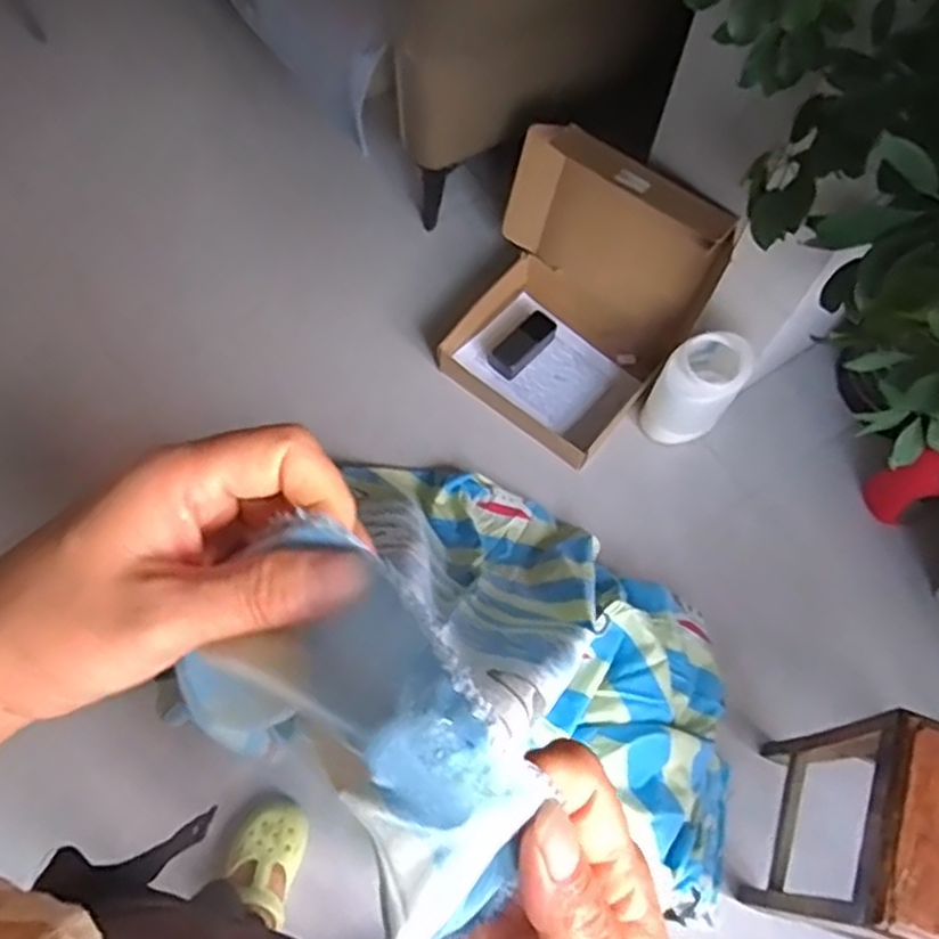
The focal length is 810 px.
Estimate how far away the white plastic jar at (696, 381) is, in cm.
134.9
